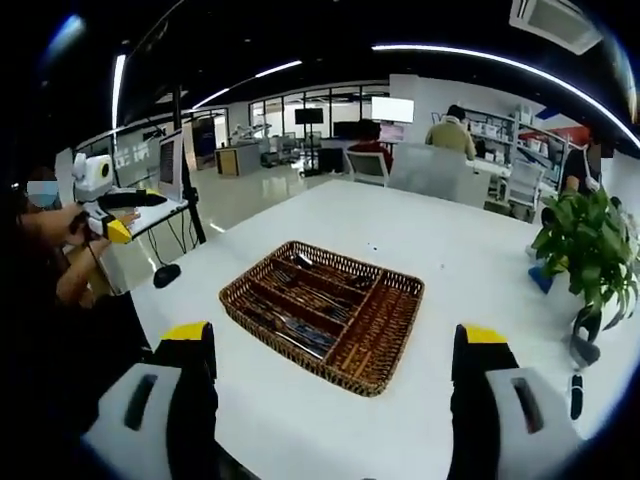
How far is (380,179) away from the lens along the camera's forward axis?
2.150 m

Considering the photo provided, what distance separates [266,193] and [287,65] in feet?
10.182

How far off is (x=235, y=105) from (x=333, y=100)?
324.1cm

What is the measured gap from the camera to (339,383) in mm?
257

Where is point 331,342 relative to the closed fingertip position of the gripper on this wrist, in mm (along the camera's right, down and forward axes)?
(-14, 137, 206)

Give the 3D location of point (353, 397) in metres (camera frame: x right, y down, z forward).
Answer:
(0.031, 0.249, 0.245)

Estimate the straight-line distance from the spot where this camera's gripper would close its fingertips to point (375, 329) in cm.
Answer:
27.0

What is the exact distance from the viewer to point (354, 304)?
1.342 feet

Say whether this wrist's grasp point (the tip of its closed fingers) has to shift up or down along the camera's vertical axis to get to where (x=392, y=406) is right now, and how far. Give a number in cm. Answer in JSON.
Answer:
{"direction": "down", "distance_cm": 20.4}

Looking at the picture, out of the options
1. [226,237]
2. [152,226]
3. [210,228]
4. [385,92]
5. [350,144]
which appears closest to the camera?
[152,226]

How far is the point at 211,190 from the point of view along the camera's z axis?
4171 mm

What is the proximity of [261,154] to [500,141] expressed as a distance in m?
6.286

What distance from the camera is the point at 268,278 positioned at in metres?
0.488

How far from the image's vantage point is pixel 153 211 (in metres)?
0.534

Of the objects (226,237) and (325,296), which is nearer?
(325,296)

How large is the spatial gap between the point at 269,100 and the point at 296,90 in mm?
940

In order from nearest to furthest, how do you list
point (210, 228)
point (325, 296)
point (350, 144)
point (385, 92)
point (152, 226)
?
point (325, 296) → point (152, 226) → point (210, 228) → point (350, 144) → point (385, 92)

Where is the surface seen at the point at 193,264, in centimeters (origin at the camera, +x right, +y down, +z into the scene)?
(-42.3, 9.7, 53.4)

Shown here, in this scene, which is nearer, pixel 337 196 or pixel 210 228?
pixel 337 196

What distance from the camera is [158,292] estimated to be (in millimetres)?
415

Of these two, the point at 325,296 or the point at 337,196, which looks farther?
the point at 337,196

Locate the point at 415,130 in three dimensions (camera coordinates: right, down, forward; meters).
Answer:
(2.170, -2.686, 4.782)

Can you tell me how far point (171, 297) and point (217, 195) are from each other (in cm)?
400.5

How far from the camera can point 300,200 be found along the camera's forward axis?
37.95 inches

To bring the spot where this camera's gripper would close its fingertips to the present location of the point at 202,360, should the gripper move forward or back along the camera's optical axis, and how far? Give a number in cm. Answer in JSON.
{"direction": "back", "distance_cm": 6.6}

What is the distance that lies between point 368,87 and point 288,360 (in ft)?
22.316

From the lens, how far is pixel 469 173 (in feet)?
7.149
